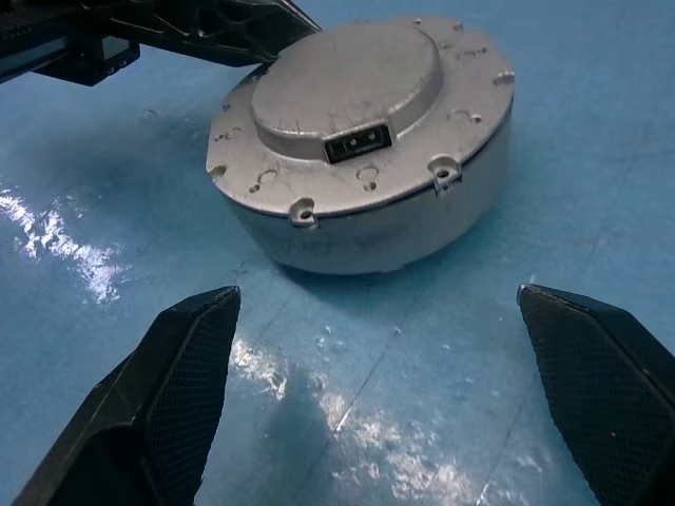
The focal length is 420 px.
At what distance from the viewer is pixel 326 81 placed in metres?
0.120

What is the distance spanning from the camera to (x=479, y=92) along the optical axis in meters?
0.110

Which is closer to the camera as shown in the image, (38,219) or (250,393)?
(250,393)

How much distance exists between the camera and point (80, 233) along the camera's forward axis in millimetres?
183

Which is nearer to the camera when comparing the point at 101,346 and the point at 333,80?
the point at 333,80

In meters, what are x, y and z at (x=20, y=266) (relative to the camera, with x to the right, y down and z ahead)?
(-0.136, 0.005, 0.179)

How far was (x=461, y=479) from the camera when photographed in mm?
99

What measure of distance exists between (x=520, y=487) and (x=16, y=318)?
0.182 meters

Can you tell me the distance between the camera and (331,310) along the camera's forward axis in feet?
0.436

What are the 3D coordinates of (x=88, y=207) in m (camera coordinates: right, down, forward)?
(-0.113, -0.022, 0.192)

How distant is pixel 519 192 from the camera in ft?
0.460

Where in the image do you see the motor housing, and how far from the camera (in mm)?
(369, 216), 102 mm

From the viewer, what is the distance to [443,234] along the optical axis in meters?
0.113

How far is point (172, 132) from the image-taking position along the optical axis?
0.210m

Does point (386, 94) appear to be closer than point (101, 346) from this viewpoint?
Yes

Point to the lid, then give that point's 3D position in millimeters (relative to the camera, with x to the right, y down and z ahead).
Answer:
(348, 89), at (4, -45, 115)

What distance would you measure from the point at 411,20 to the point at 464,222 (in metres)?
0.073

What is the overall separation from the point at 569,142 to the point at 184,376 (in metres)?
0.147
